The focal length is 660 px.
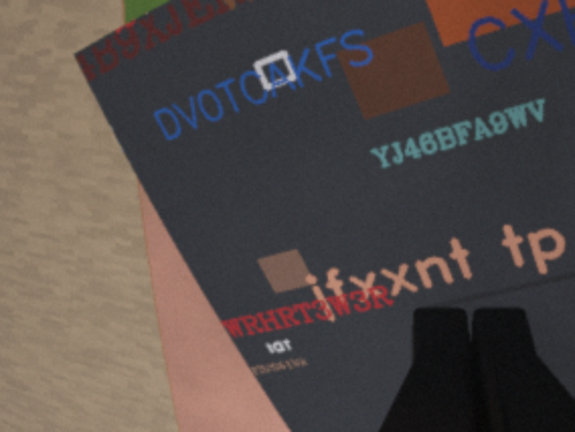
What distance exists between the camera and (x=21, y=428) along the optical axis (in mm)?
1601

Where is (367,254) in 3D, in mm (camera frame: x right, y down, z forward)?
(15, 7, 126)

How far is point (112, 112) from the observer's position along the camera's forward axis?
0.424 feet

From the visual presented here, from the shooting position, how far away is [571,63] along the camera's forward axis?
0.096m

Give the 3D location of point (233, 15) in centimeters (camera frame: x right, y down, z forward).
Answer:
(-1.0, -3.4, 11.1)

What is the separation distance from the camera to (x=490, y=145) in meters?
0.107

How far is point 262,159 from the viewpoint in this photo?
123 mm

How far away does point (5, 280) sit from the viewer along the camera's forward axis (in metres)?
1.316

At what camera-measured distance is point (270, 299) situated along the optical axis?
13.9 cm

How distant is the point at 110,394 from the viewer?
54.39 inches

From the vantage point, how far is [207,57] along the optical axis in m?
0.117
